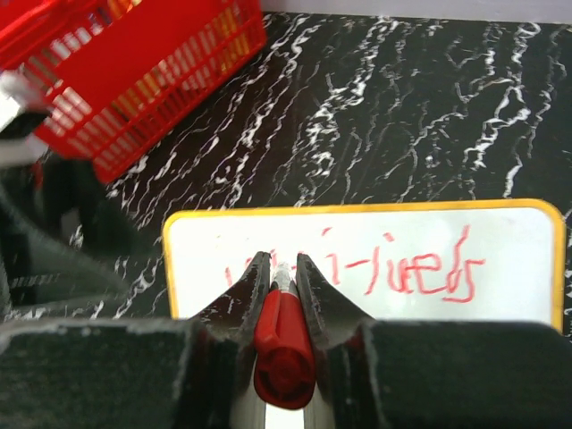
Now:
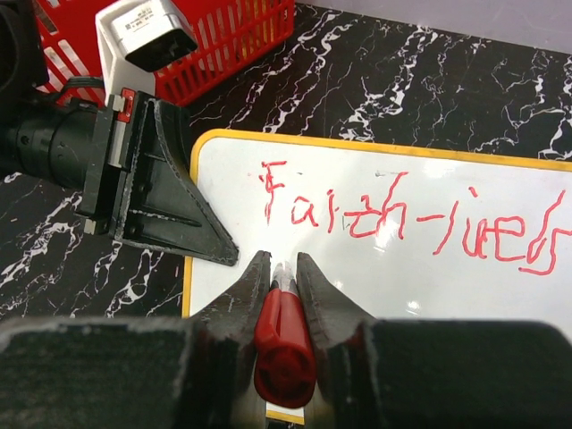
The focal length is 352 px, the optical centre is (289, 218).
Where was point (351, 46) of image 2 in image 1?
[318, 46]
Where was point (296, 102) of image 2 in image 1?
[270, 105]
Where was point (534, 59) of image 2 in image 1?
[487, 32]
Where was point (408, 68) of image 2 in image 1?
[370, 59]
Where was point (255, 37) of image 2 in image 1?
[232, 52]
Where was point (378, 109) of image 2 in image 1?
[341, 102]
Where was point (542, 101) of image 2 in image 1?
[492, 73]
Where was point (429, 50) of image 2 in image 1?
[389, 39]
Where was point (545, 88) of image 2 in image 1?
[496, 59]
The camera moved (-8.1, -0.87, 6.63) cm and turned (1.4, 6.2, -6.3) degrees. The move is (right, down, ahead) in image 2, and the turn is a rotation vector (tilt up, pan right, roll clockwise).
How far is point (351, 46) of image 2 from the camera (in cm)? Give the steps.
In image 1: (318, 46)
Lens distortion: small
With the camera's turn undone = (318, 46) rotated by (-1.4, -6.2, 6.3) degrees = (298, 60)
Parallax in x = 298 - 351 = -53 px
Pixels from centre = 298 - 289 = 9 px
Depth = (focal length · move right - pixels from centre · move ahead) / parallax = (352 · (-8.1) - 9 · 6.63) / (-53) = (-2851.2 - 59.67) / (-53) = -2910.87 / (-53) = 54.9 cm
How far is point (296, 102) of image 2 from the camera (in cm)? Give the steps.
In image 1: (270, 105)
Lens distortion: small
With the camera's turn undone = (270, 105) rotated by (-1.4, -6.2, 6.3) degrees = (244, 110)
Parallax in x = 244 - 296 = -52 px
Pixels from centre = 244 - 289 = -45 px
Depth = (focal length · move right - pixels from centre · move ahead) / parallax = (352 · (-8.1) - (-45) · 6.63) / (-52) = (-2851.2 - (-298.35)) / (-52) = -2552.85 / (-52) = 49.1 cm
